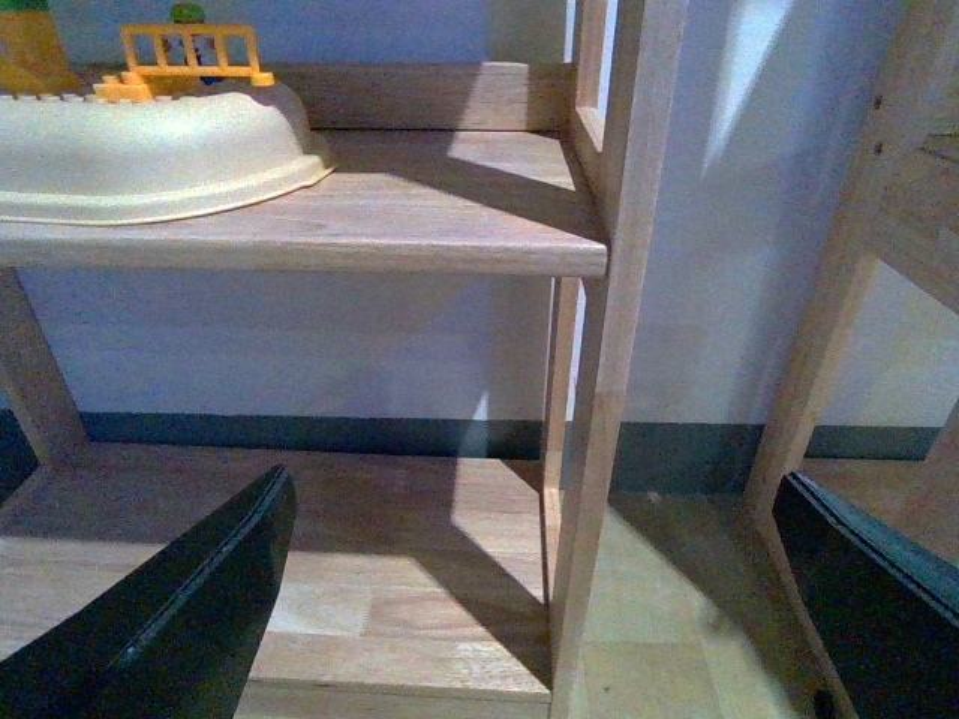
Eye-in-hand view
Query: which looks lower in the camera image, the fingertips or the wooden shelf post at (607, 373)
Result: In the camera image, the fingertips appear lower than the wooden shelf post at (607, 373).
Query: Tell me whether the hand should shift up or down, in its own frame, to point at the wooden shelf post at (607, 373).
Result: It's down.
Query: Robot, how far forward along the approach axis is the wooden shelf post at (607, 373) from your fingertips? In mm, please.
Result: 202 millimeters along the approach axis.
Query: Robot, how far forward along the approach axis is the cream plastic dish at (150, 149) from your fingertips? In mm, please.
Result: 235 millimeters along the approach axis.
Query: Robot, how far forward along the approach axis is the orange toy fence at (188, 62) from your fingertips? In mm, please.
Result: 326 millimeters along the approach axis.
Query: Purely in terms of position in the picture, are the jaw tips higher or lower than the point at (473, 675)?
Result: The jaw tips are higher in the picture.
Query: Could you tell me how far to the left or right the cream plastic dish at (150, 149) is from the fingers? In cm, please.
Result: From here, 17.3 centimeters to the left.
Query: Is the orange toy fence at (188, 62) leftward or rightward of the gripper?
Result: Pretty sure it's left.
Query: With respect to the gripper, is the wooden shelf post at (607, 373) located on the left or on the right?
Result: I'd say right.
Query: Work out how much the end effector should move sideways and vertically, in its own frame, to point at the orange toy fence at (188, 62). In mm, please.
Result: Go 184 millimeters to the left and 51 millimeters up.
